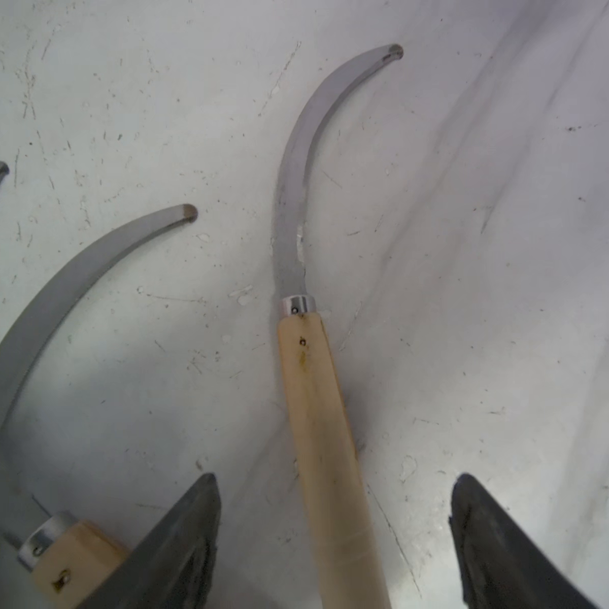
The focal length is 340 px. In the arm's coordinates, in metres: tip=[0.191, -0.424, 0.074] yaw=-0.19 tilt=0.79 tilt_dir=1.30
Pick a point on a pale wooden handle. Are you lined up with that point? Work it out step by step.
Pale wooden handle: pixel (315, 412)
Going straight down, the gripper lands at: (335, 475)
Offset right in the picture ≈ -0.008 m
Offset up in the picture ≈ 0.020 m
Picture right, in the arm's axes = (cos(yaw), sin(yaw)) = (cos(-0.19), sin(-0.19)) = (0.982, -0.189)
Picture up, in the arm's axes = (-sin(yaw), cos(yaw)) = (0.189, 0.982)
Move = offset right × picture right + offset up × picture up = -0.008 × (0.982, -0.189) + 0.020 × (0.189, 0.982) = (-0.004, 0.021) m
Goal = tip + move = (0.191, -0.424) + (-0.004, 0.021) = (0.187, -0.403) m
Distance to move = √((-0.004)² + 0.021²) = 0.021 m
Lined up (within 0.02 m)? 0.021 ≥ 0.02, so no
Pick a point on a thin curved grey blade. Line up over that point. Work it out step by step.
Thin curved grey blade: pixel (293, 173)
Going straight down, the gripper lands at: (335, 475)
Offset right in the picture ≈ -0.022 m
Offset up in the picture ≈ 0.132 m
Picture right, in the arm's axes = (cos(yaw), sin(yaw)) = (cos(-0.19), sin(-0.19)) = (0.982, -0.189)
Picture up, in the arm's axes = (-sin(yaw), cos(yaw)) = (0.189, 0.982)
Move = offset right × picture right + offset up × picture up = -0.022 × (0.982, -0.189) + 0.132 × (0.189, 0.982) = (0.003, 0.134) m
Goal = tip + move = (0.191, -0.424) + (0.003, 0.134) = (0.194, -0.290) m
Distance to move = √(0.003² + 0.134²) = 0.134 m
Lined up before the move (within 0.02 m)? 0.134 ≥ 0.02, so no
